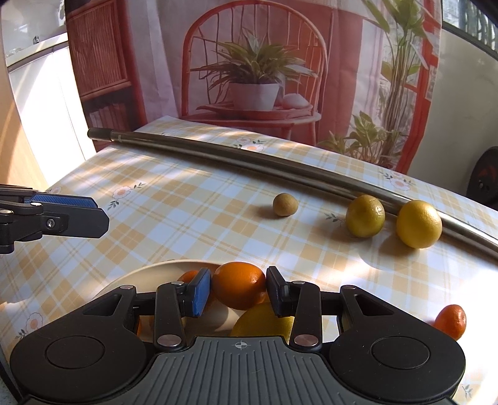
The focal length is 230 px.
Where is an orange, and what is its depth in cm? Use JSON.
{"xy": [240, 285], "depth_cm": 13.0}
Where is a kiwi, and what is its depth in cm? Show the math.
Location: (285, 204)
Opposite edges: (272, 204), (298, 204)
Apparent span = 298 - 272 = 26 px
Real span ≈ 3.1 cm
Depth = focal length * real span / apparent span = 230 * 3.1 / 26 = 27.4 cm
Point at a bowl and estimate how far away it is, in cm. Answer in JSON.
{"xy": [146, 273], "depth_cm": 18.9}
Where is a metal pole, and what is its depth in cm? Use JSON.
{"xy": [218, 155], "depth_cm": 34.8}
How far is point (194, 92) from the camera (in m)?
0.57
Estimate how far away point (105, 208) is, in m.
0.29
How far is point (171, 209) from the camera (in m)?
0.29
